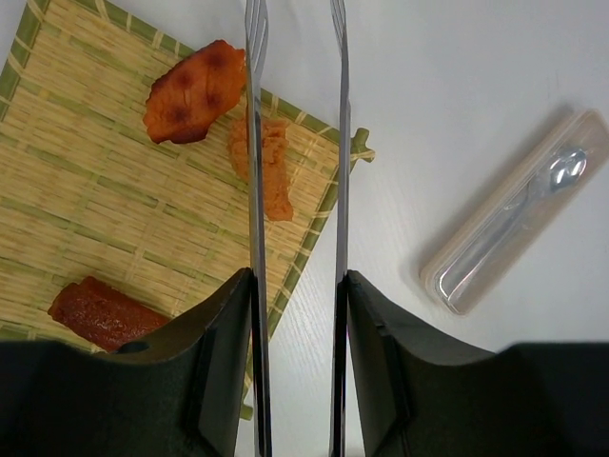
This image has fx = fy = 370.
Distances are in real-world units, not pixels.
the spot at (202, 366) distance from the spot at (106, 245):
20 centimetres
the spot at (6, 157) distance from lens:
21 centimetres
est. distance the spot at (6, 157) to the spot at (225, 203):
13 centimetres
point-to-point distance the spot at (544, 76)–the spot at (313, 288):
26 centimetres
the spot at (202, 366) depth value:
7 centimetres
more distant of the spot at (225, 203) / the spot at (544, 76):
The spot at (544, 76)
